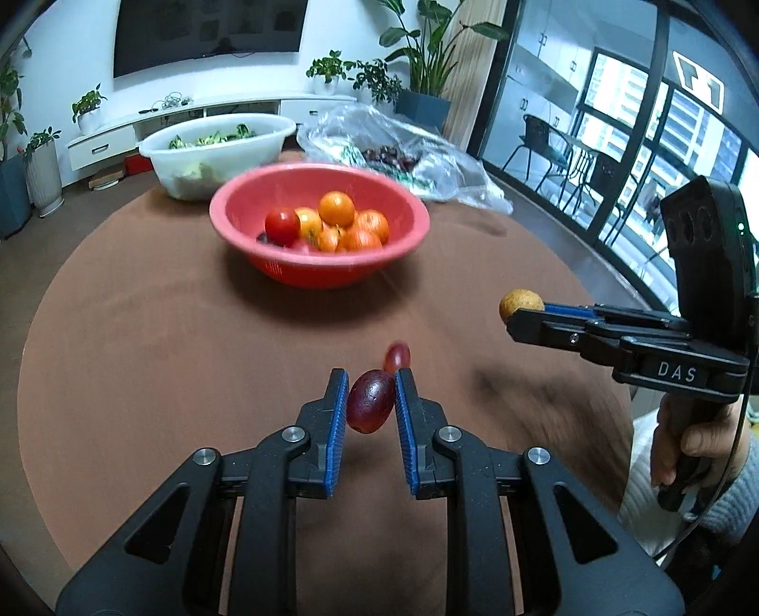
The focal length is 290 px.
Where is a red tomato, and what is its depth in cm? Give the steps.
Location: (282, 226)
Edge pixels: (264, 227), (300, 227)
Size in pixels = 300 − 264 = 36 px
Physical size ≈ 3.0 cm
Distance from the camera = focal length × physical size ÷ size in pixels = 290 × 3.0 ÷ 36 = 24.2 cm
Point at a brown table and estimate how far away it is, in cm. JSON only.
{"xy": [143, 332], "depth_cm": 18.1}
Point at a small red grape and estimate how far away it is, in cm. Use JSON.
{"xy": [397, 358], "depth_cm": 19.4}
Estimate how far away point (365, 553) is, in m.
0.114
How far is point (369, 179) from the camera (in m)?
0.308
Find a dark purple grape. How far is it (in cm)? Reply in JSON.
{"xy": [370, 403], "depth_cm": 11.5}
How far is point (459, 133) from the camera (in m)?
2.236
